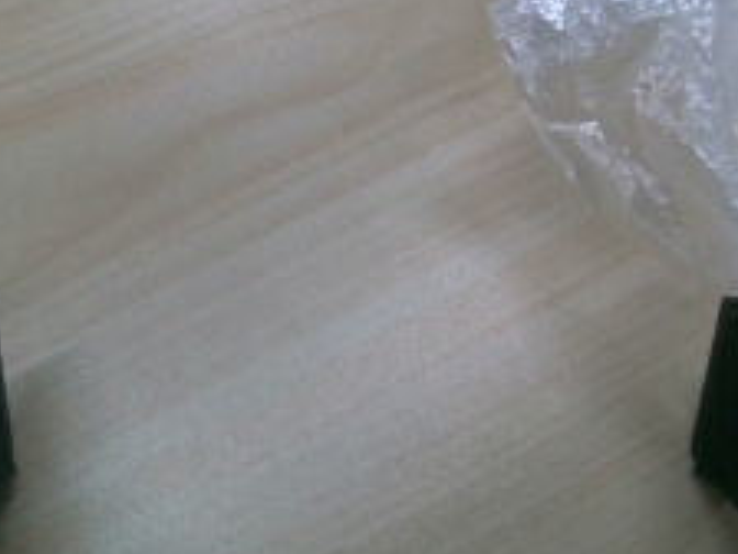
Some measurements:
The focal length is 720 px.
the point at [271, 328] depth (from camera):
13 cm
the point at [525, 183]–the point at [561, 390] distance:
4 cm
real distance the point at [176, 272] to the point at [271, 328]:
2 cm
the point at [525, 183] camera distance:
15 cm
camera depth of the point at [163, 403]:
12 cm
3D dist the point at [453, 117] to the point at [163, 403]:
9 cm
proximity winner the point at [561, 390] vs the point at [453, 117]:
the point at [561, 390]
